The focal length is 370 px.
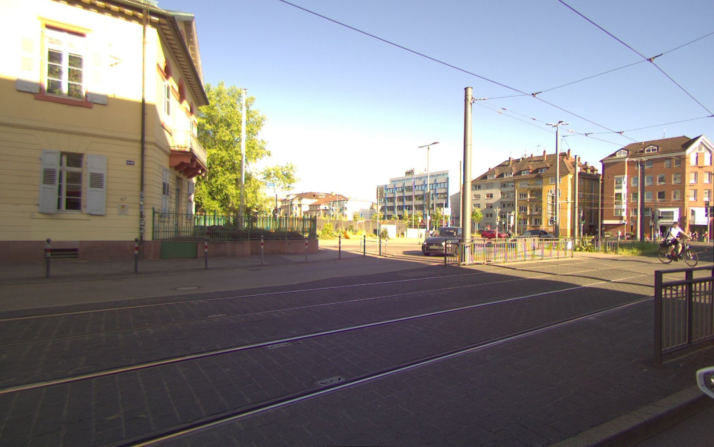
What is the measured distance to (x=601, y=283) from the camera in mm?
9145

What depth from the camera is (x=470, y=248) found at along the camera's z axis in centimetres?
1344

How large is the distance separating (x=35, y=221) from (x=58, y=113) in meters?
3.57

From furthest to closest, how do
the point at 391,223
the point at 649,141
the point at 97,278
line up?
the point at 649,141 → the point at 391,223 → the point at 97,278

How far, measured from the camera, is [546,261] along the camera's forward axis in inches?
573

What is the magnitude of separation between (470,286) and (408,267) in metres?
3.44

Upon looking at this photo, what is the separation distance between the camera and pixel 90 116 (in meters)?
12.9

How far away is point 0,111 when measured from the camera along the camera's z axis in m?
11.6

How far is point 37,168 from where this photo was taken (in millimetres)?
12175

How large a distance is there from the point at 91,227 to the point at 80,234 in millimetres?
387

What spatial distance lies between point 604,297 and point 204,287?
8395 millimetres

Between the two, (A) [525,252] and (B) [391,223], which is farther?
(B) [391,223]

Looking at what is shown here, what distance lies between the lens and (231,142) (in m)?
50.9

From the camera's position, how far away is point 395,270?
425 inches

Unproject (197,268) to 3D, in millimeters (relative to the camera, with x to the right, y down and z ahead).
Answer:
(-5107, 1282, 11508)

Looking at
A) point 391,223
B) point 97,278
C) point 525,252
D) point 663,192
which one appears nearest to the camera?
point 97,278

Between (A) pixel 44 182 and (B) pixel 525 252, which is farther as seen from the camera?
(B) pixel 525 252

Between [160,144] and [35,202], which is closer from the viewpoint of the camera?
[35,202]

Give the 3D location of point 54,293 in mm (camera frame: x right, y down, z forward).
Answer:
(-6110, 1295, 7322)

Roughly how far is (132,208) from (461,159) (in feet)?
40.6

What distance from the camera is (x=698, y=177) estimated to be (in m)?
71.5

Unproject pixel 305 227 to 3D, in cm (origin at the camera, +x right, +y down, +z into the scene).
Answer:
(-271, 7, 1850)

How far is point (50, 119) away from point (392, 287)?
12.8 metres
